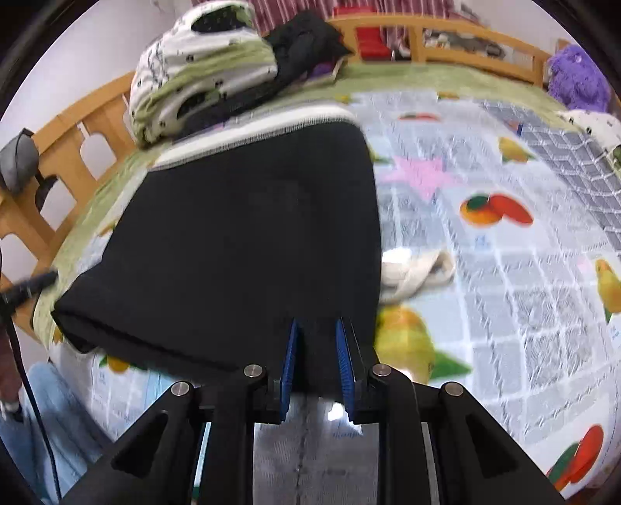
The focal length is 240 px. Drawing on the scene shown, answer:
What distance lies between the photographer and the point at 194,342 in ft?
0.436

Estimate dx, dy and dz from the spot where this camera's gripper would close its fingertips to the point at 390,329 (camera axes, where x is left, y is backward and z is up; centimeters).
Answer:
(-4.7, -1.4, -0.4)

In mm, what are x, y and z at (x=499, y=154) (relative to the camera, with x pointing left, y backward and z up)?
(-256, -233, 154)

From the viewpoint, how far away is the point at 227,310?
139 mm

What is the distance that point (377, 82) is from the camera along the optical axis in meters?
0.533

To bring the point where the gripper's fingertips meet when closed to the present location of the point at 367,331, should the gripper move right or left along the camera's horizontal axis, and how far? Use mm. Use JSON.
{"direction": "right", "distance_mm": 26}

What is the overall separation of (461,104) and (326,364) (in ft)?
1.722

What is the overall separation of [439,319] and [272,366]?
11.3cm

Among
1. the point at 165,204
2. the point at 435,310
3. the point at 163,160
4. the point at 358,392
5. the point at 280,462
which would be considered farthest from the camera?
the point at 163,160

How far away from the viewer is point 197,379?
0.416 ft

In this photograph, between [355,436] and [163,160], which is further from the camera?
[163,160]

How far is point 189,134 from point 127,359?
2.058 ft

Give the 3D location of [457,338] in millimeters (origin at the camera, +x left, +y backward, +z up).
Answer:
(-90, -128, -46)

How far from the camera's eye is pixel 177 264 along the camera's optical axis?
6.50 inches

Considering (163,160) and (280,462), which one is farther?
(163,160)

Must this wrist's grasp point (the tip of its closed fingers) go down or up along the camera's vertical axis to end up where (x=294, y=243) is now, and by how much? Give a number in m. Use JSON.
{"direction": "up", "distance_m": 0.050}

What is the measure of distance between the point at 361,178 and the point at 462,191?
0.125 m

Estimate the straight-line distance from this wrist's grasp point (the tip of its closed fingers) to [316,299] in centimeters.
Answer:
1.8

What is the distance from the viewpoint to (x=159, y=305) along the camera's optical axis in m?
0.150

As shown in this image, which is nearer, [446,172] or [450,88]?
[446,172]

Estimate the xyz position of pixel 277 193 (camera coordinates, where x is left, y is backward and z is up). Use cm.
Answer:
(2.9, -17.3, 5.4)

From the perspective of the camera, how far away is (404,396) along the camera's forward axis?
0.062m

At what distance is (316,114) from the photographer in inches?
7.92

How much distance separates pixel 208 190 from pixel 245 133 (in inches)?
3.17

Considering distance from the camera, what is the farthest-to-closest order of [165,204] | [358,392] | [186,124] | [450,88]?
[186,124]
[450,88]
[165,204]
[358,392]

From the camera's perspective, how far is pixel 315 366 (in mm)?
116

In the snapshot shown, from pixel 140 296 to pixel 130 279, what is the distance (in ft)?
0.095
